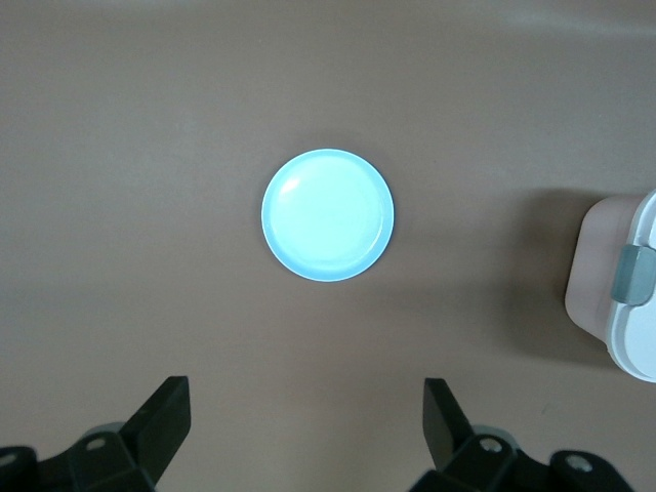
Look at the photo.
Tell me how far into the scene the white box at (631,308) sits, measured from the camera. Reply in plain English.
That's 43.7cm.
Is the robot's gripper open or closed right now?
The gripper is open, with its two black fingers spread wide apart.
How far is the white box at (631,308) located from the spot at pixel (52,345)? Reply in plain English.
Looks like 78.2cm.
Distance of the spot at pixel (217,122) relative to the spot at pixel (371,107)? Reply in plain English.
Roughly 21.8cm.
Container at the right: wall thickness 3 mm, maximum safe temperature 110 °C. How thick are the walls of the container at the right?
The container's walls are 3 mm thick.
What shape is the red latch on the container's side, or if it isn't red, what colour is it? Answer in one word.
Teal
The light blue plate at (329,215) is how far from the camera? Reply in plain English.
Estimated at 57.3cm.
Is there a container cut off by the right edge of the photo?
Yes, there is.
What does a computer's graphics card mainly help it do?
Render images and video
